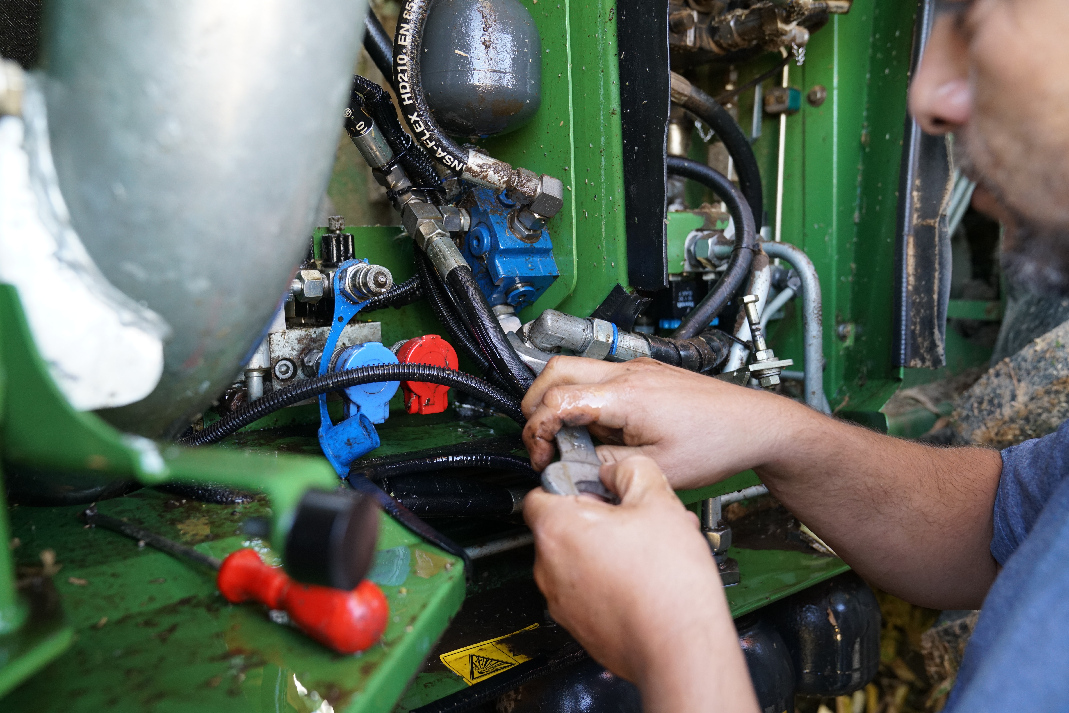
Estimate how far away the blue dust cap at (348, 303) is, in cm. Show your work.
Edges: (359, 259), (342, 477)
Real size ≈ 16.6 cm
Size in the image = √((359 − 342)² + (477 − 259)²) = 219 px
Focal length ≈ 830 px
Depth = focal length × real size / size in the image = 830 × 16.6 / 219 = 62.9 cm
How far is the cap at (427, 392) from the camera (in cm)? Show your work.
Edges: (425, 334), (425, 414)
Real size ≈ 6.0 cm
Size in the image = 414 − 334 = 80 px
Depth = focal length × real size / size in the image = 830 × 6.0 / 80 = 62.2 cm
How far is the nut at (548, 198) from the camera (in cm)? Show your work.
Edges: (556, 178), (543, 216)
Real size ≈ 3.3 cm
Size in the image = √((556 − 543)² + (216 − 178)²) = 40 px
Depth = focal length × real size / size in the image = 830 × 3.3 / 40 = 68.5 cm
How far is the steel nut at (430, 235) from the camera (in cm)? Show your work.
Edges: (413, 238), (442, 224)
Real size ≈ 2.5 cm
Size in the image = √((442 − 413)² + (238 − 224)²) = 32 px
Depth = focal length × real size / size in the image = 830 × 2.5 / 32 = 64.8 cm
